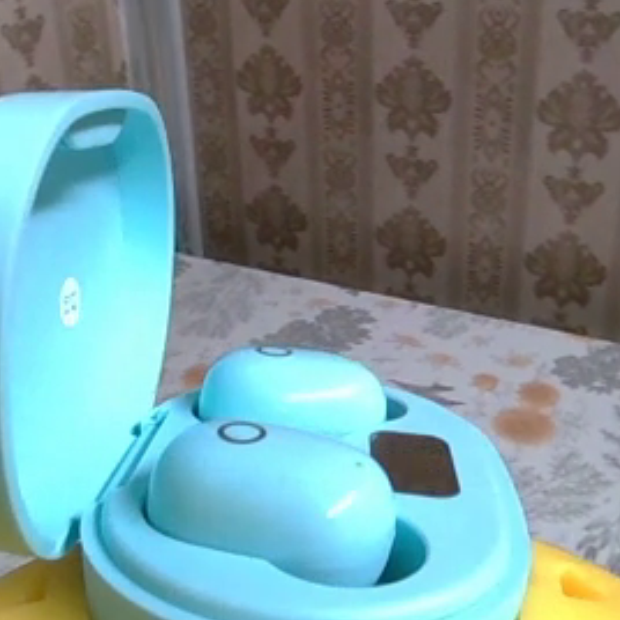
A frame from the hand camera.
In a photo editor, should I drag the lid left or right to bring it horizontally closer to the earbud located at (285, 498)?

Right

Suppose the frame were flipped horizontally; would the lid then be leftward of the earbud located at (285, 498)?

No

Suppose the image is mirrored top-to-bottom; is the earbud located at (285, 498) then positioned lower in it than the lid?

No

